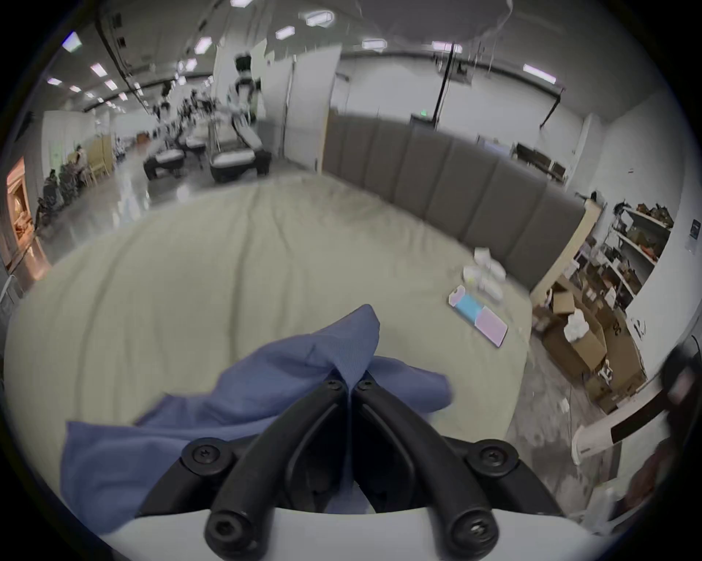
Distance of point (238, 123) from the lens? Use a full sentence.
Judging by eye, point (238, 123) is 1.602 m from the camera.
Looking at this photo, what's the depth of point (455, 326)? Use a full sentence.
The distance between the lens and point (455, 326) is 0.376 m.
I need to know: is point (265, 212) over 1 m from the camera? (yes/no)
No
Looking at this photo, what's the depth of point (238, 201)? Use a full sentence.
From the lens, point (238, 201) is about 0.623 m away.
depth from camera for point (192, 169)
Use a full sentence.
Looking through the camera, point (192, 169) is about 2.340 m away.
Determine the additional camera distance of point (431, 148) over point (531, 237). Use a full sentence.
Compared with point (531, 237), point (431, 148) is farther from the lens by 0.108 m.
